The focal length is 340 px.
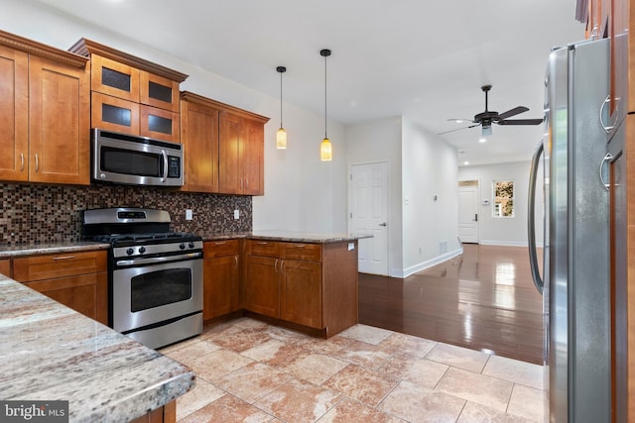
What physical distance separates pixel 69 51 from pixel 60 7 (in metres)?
0.34

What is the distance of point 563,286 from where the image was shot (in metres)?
1.09

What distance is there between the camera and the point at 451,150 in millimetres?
8109

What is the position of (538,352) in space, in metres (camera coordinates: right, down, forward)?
(1.78, 1.14, 2.72)

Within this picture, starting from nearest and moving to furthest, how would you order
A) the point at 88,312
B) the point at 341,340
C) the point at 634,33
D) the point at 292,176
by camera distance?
the point at 634,33 → the point at 88,312 → the point at 341,340 → the point at 292,176

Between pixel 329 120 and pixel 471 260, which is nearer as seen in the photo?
pixel 329 120

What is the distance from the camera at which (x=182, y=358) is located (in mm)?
2629

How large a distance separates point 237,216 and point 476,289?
3460 mm

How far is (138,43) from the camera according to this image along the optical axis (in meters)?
3.30

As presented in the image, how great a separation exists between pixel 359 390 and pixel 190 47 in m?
3.42

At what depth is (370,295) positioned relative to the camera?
4.54 metres

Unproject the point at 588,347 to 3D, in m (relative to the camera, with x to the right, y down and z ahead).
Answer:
(0.84, 0.42, 1.04)

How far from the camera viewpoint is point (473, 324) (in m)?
3.37

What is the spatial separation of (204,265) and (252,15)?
7.45 feet

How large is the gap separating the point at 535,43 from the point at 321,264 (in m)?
3.01

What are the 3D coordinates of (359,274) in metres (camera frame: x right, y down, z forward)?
(0.73, 1.11, 5.88)

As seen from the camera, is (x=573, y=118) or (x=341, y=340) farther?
(x=341, y=340)

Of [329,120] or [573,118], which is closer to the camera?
[573,118]

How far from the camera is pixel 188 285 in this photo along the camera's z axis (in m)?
2.98

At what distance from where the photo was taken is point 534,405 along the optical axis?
200cm

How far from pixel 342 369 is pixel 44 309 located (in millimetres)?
2022

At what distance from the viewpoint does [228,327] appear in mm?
3311

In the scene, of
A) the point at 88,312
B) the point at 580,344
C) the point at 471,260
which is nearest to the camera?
the point at 580,344
